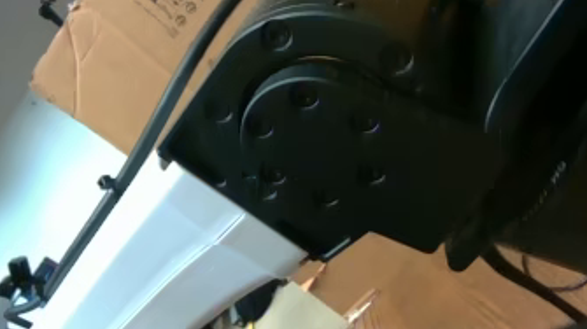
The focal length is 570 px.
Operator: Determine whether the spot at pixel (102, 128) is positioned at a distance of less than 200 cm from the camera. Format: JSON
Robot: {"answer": true}
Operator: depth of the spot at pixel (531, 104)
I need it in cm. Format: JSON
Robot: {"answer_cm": 13}
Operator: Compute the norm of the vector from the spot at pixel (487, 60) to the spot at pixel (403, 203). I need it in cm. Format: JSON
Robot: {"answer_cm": 4}
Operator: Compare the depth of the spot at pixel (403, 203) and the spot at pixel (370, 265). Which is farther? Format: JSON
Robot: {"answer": "spot at pixel (370, 265)"}
